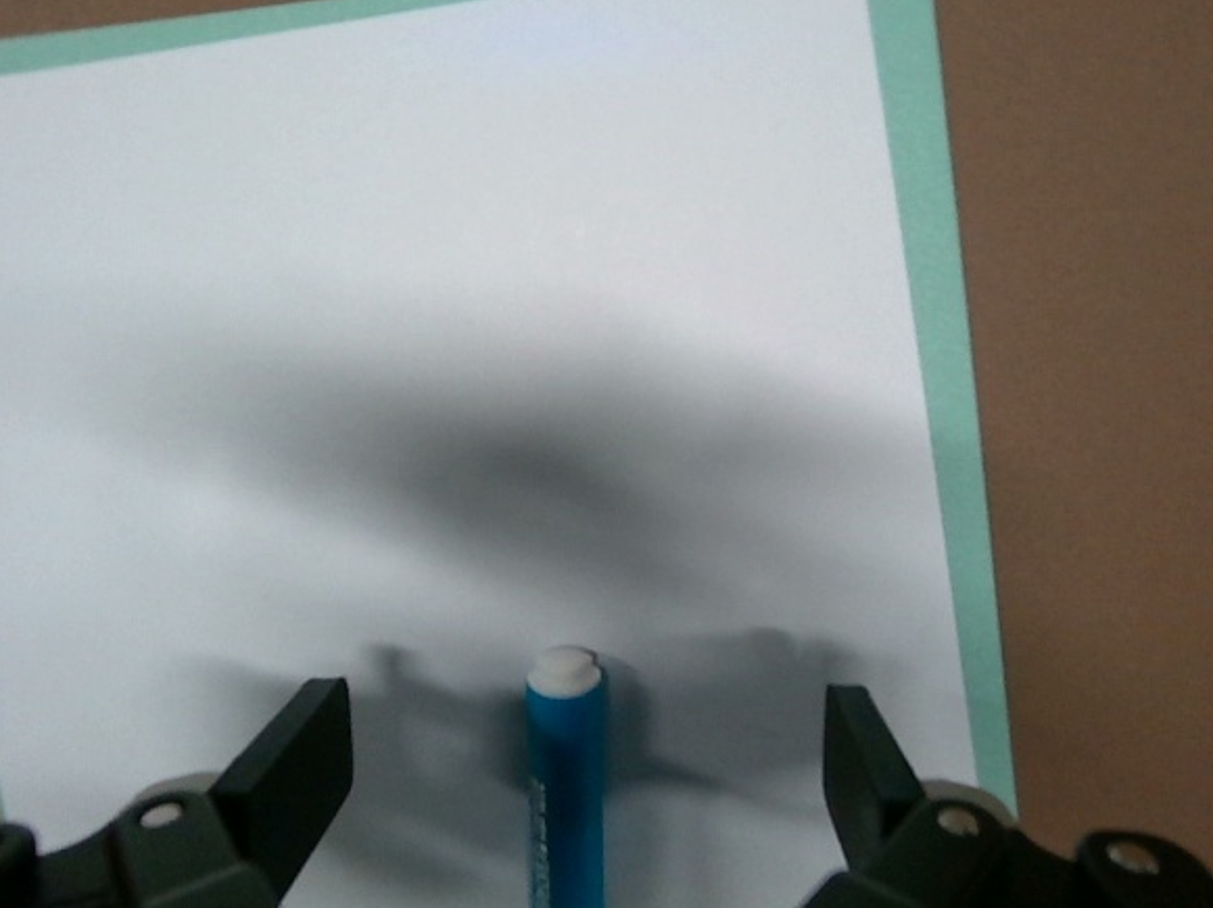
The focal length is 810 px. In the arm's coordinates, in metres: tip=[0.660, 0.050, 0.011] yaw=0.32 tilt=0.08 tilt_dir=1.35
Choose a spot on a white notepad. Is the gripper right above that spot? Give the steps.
White notepad: pixel (495, 324)
Spot straight below the gripper: (595, 695)
Error right in the picture: about -0.019 m
Error up in the picture: about 0.078 m
Picture right, in the arm's axes = (cos(yaw), sin(yaw)) = (cos(0.32), sin(0.32)) = (0.949, 0.315)
Picture up, in the arm's axes = (-sin(yaw), cos(yaw)) = (-0.315, 0.949)
Move = error right * picture right + error up * picture up = -0.019 * (0.949, 0.315) + 0.078 * (-0.315, 0.949) = (-0.043, 0.068) m
Goal = tip + move = (0.660, 0.050) + (-0.043, 0.068) = (0.617, 0.118) m
Length of the move = sqrt((-0.043)^2 + 0.068^2) = 0.080 m
Lined up (within 0.02 m)? 0.080 >= 0.02, so no
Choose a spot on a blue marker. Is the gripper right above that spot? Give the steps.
Blue marker: pixel (566, 783)
Spot straight below the gripper: (595, 695)
Error right in the picture: about -0.007 m
Error up in the picture: about -0.017 m
Picture right, in the arm's axes = (cos(yaw), sin(yaw)) = (cos(0.32), sin(0.32)) = (0.949, 0.315)
Picture up, in the arm's axes = (-sin(yaw), cos(yaw)) = (-0.315, 0.949)
Move = error right * picture right + error up * picture up = -0.007 * (0.949, 0.315) + (-0.017) * (-0.315, 0.949) = (-0.001, -0.018) m
Goal = tip + move = (0.660, 0.050) + (-0.001, -0.018) = (0.659, 0.032) m
Length of the move = sqrt((-0.001)^2 + (-0.018)^2) = 0.018 m
Lined up (within 0.02 m)? 0.018 < 0.02, so yes
